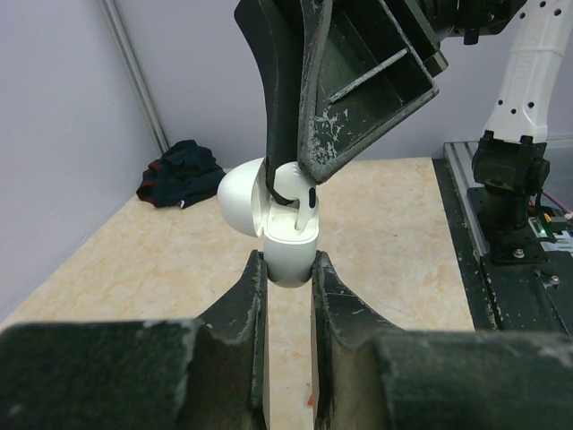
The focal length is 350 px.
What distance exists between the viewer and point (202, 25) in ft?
2.52

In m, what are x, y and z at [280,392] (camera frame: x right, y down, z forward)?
(-0.012, 0.197, 0.387)

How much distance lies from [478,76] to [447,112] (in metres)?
0.09

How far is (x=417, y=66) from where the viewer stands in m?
0.15

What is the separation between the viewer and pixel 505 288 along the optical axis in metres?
0.45

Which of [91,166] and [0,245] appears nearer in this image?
[0,245]

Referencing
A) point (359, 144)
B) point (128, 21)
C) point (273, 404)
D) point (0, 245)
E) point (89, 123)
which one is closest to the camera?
point (359, 144)

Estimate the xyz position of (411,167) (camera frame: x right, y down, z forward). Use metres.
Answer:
(0.260, -0.105, 0.756)

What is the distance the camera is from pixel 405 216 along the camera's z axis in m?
0.61

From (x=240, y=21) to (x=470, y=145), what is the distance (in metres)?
0.74

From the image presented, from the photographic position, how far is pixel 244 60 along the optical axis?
0.79m

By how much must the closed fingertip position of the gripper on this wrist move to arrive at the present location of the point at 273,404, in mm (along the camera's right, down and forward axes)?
(-20, 185, 227)

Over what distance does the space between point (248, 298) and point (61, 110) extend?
2.500ft

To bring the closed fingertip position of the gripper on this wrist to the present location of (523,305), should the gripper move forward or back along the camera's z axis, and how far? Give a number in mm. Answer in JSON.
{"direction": "forward", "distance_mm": 274}

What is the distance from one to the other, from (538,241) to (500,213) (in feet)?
0.20

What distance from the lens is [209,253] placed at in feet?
2.03

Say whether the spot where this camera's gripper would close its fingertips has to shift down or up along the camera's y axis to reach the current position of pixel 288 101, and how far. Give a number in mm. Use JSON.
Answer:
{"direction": "up", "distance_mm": 70}

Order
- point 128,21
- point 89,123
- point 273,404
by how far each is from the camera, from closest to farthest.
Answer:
point 273,404, point 89,123, point 128,21

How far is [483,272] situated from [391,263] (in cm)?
12.6

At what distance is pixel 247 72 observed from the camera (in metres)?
0.81

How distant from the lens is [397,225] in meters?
0.60

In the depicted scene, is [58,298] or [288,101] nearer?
[288,101]

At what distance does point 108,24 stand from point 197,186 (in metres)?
0.42

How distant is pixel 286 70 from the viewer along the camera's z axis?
6.34 inches

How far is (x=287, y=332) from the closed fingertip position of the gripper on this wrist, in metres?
0.33

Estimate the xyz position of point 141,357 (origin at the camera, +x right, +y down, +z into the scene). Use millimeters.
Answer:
(-16, 15, 37)
